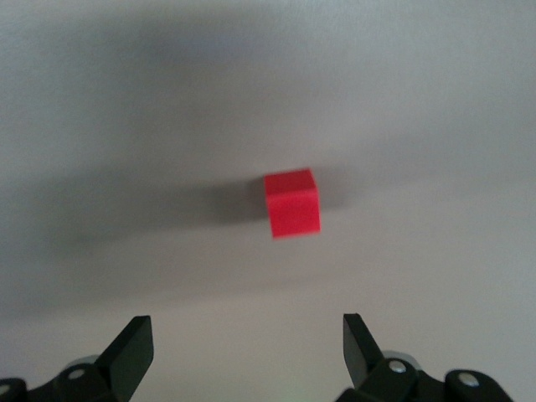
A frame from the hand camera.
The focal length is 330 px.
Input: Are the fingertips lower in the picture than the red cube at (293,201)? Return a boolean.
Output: true
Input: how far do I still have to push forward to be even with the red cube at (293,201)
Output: 2.5 in
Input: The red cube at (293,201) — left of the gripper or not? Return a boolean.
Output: false
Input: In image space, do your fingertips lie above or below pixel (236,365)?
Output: above
